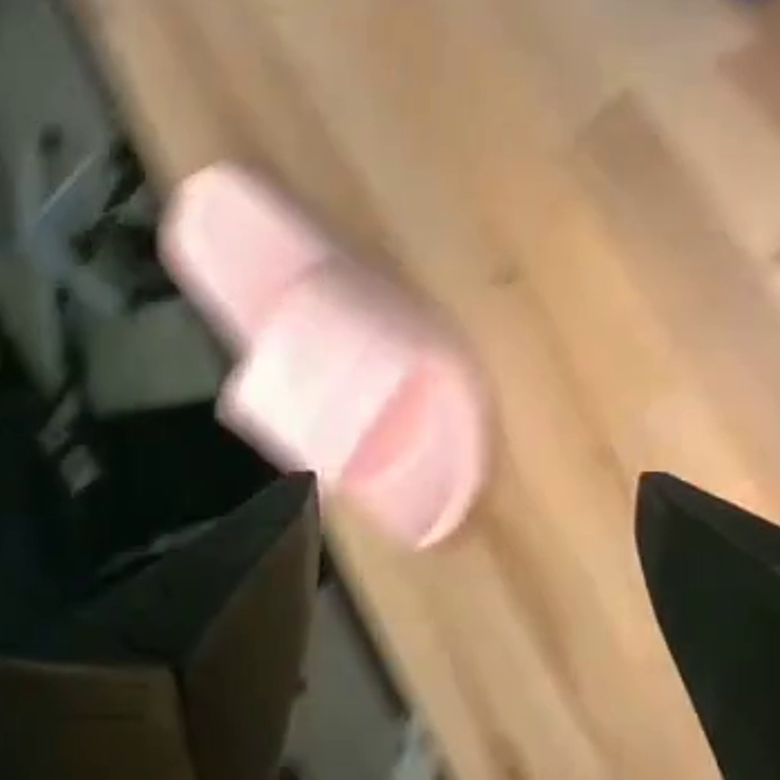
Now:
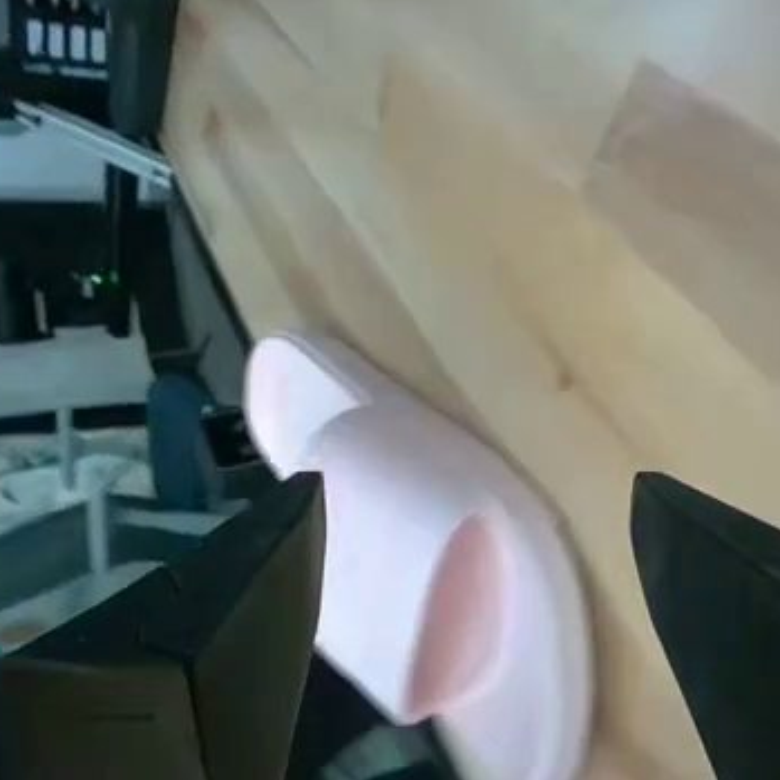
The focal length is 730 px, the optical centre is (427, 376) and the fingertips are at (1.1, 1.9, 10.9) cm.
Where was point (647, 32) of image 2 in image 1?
[635, 62]
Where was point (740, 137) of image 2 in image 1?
[677, 166]
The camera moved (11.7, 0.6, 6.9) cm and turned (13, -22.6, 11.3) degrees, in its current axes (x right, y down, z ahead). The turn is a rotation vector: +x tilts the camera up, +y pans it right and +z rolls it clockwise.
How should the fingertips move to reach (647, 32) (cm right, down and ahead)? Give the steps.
Same point in image 1: (635, 62)
Lens distortion: small
With the camera's turn undone = (635, 62) rotated by (-13, 22.6, -11.3) degrees = (906, 136)
Parallax in x = 906 - 647 = 259 px
Pixels from centre = 906 - 427 = 479 px
Depth = (focal length * move right - pixels from centre * move ahead) / parallax = (730 * 11.7 - 479 * 6.9) / 259 = (8541 - 3305.1) / 259 = 5235.9 / 259 = 20.2 cm
Right of the camera = (x - centre x) * depth / focal length = (647 - 427) * 20.2 / 730 = 6.1 cm
Down from the camera = (y - centre y) * depth / focal length = (32 - 376) * 20.2 / 730 = -9.5 cm
From the fingertips = (right, down, depth) - fingertips = (6.1, -9.5, 20.2) - (1.1, 1.9, 10.9) = (5.0, -11.4, 9.3) cm
Would closing now pinch that exact spot? no
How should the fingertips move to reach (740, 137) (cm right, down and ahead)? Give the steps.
Same point in image 1: (677, 166)
Lens distortion: small
With the camera's turn undone = (677, 166) rotated by (-13, 22.6, -11.3) degrees = (1001, 226)
Parallax in x = 1001 - 740 = 261 px
Pixels from centre = 1001 - 427 = 574 px
Depth = (focal length * move right - pixels from centre * move ahead) / parallax = (730 * 11.7 - 574 * 6.9) / 261 = (8541 - 3960.6) / 261 = 4580.4 / 261 = 17.5 cm
Right of the camera = (x - centre x) * depth / focal length = (740 - 427) * 17.5 / 730 = 7.5 cm
Down from the camera = (y - centre y) * depth / focal length = (137 - 376) * 17.5 / 730 = -5.7 cm
From the fingertips = (right, down, depth) - fingertips = (7.5, -5.7, 17.5) - (1.1, 1.9, 10.9) = (6.4, -7.6, 6.6) cm
Would closing now pinch that exact spot? no
